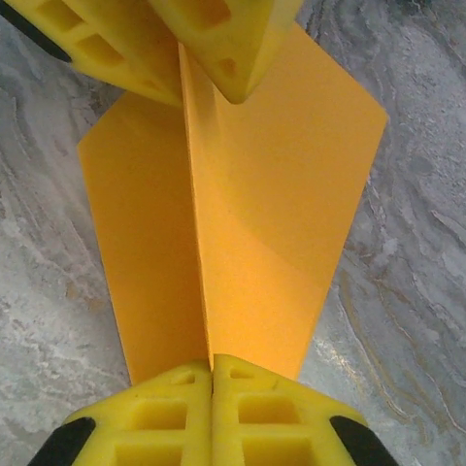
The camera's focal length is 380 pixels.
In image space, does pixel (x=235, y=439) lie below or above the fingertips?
below
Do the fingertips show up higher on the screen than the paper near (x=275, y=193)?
no
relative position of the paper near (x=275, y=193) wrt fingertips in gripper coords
2.3 cm right; 2.7 cm up; 5.9 cm forward
